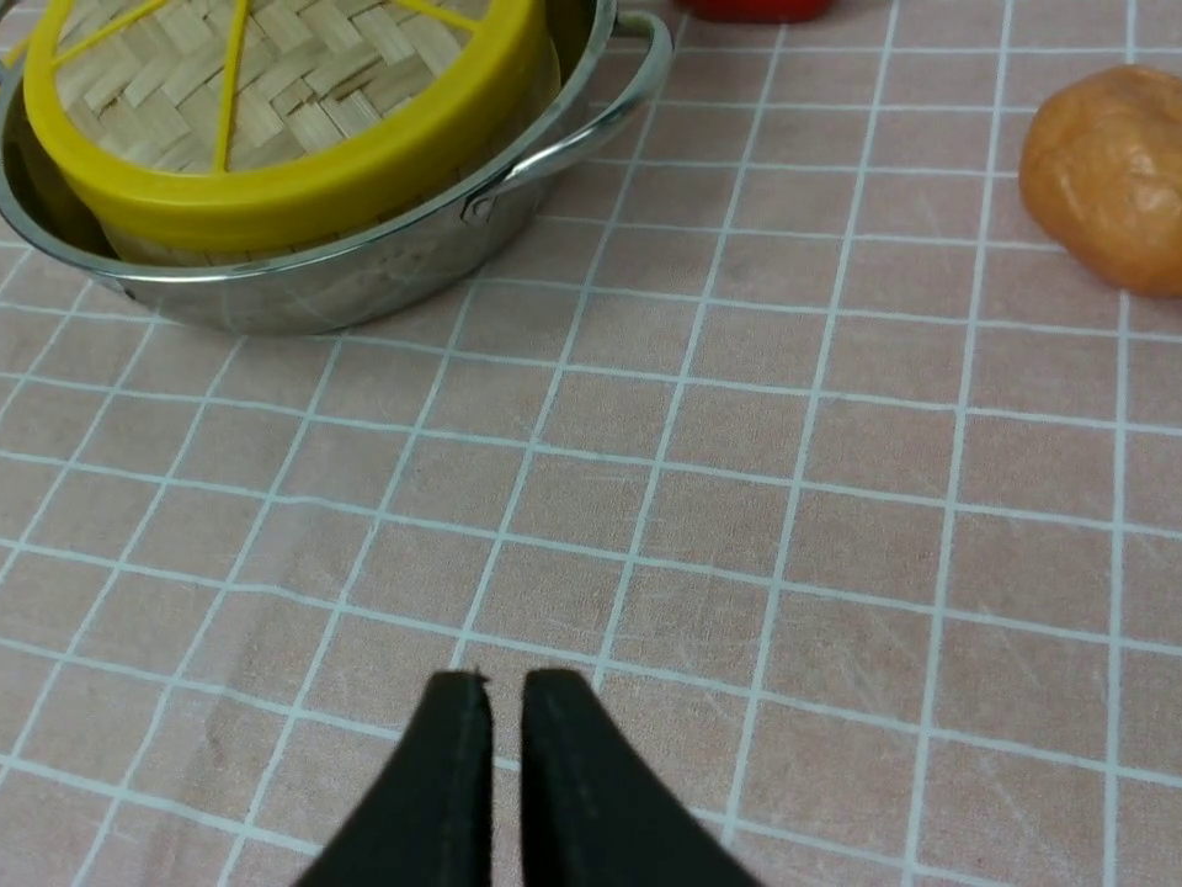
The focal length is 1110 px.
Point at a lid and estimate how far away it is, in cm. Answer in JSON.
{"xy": [246, 121], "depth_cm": 42.4}
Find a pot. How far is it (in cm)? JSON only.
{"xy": [339, 285], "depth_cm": 41.9}
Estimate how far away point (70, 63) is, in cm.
46.9
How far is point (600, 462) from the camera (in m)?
0.406
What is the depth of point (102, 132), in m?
0.444
